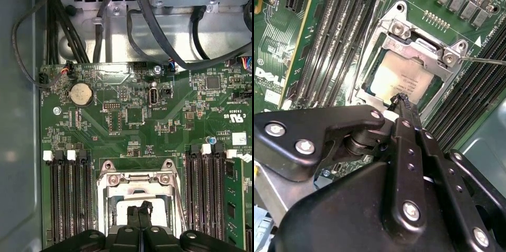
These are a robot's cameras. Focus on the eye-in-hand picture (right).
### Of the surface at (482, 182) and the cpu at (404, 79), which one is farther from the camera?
Farther: the cpu at (404, 79)

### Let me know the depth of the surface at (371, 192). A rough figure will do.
I'd say 0.07 metres.

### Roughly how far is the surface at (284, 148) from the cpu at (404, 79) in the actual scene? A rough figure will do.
Straight line: 0.12 metres.

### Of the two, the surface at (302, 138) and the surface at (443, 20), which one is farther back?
The surface at (443, 20) is further away.

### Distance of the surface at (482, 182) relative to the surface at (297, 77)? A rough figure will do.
Around 0.15 metres, point to point.

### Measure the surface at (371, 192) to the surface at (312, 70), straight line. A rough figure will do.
Just about 0.13 metres.

